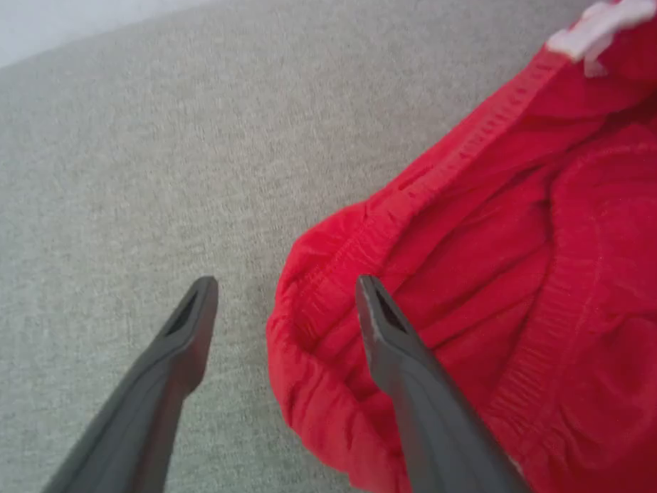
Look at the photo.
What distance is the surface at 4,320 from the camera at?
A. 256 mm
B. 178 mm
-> B.
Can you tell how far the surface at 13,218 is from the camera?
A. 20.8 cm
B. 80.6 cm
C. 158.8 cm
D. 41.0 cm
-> A.
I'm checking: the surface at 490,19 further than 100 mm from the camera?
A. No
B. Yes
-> B.
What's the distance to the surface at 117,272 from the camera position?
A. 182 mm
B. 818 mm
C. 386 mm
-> A.
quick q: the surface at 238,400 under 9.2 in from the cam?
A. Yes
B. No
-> A.
